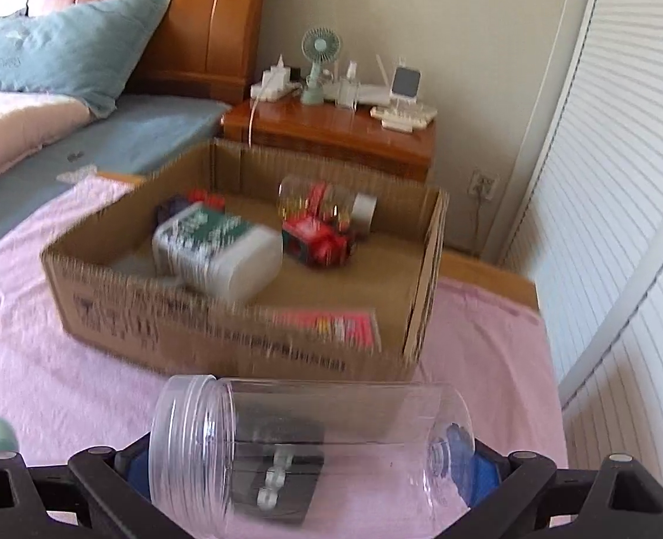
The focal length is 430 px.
<question>Need depth of the surface at (350,108) from the camera. Report lengths in cm.</question>
<answer>around 110.4 cm</answer>
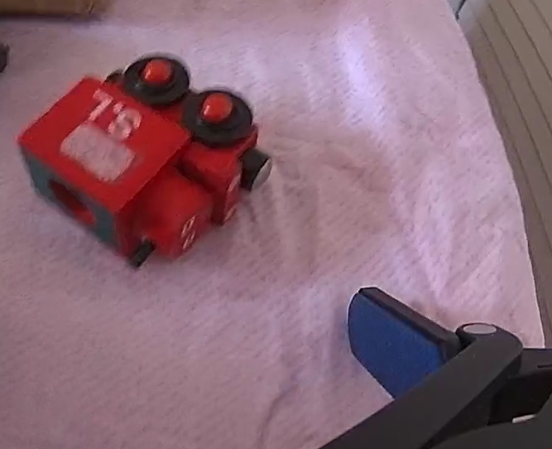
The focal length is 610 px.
<question>Need depth of the surface at (28,107) from the camera. Report lengths in cm.</question>
<answer>around 18.8 cm</answer>
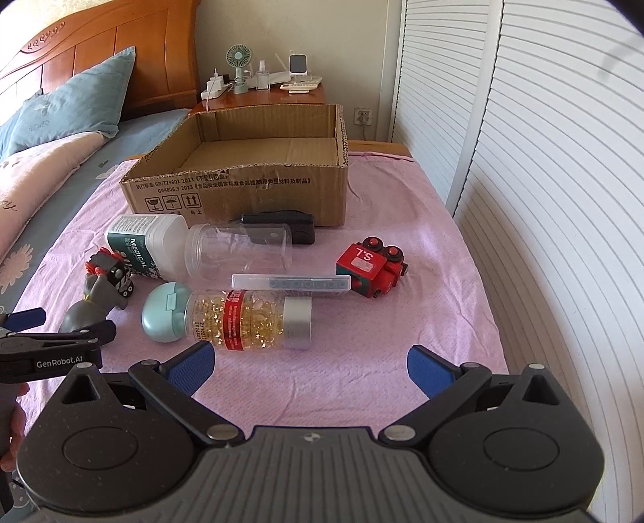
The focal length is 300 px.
<question>Need depth of the surface at (122,163) from the camera. Report lengths in cm.</question>
<answer>around 49.3 cm</answer>
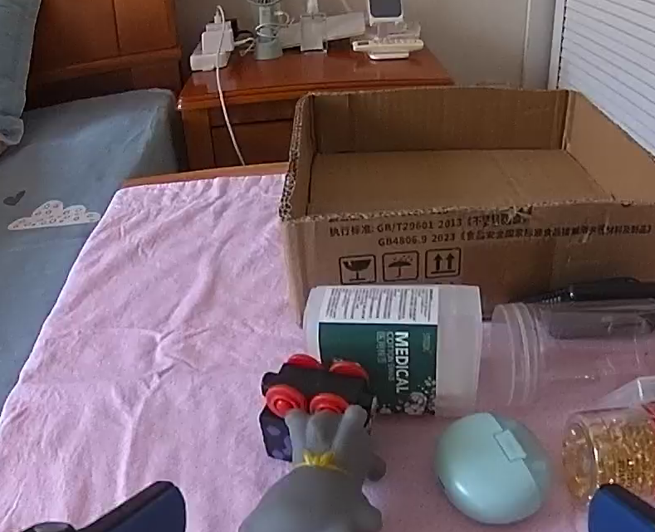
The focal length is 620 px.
<question>Need depth of the surface at (166,232) from the camera. Report lengths in cm.</question>
<answer>around 49.9 cm</answer>
